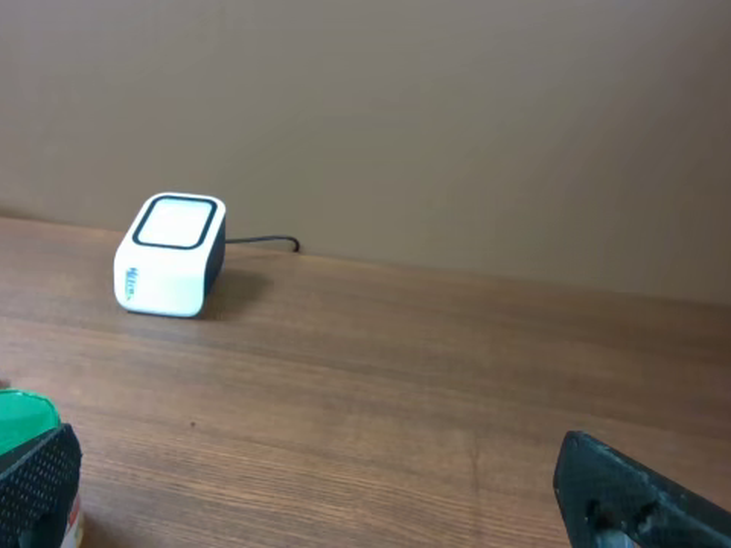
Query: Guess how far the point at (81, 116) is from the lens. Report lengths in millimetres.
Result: About 581 millimetres from the camera.
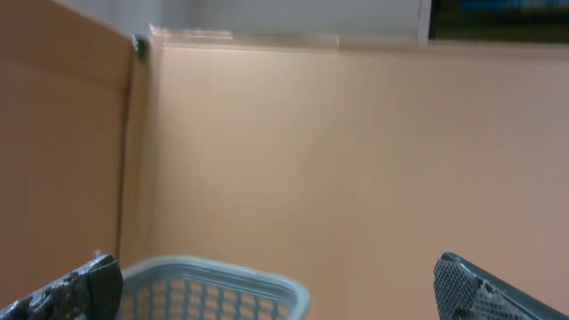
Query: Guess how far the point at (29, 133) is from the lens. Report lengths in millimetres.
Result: About 577 millimetres from the camera.
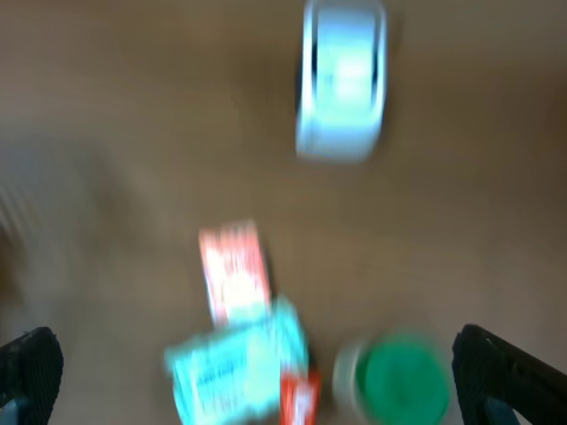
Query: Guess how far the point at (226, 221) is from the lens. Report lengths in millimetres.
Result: About 386 millimetres from the camera.
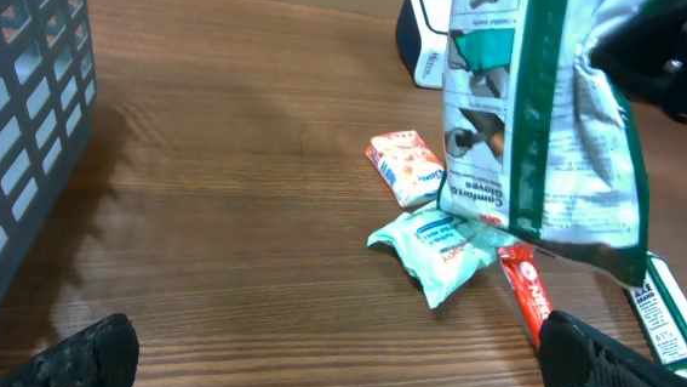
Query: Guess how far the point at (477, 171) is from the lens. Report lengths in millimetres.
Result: About 260 millimetres from the camera.
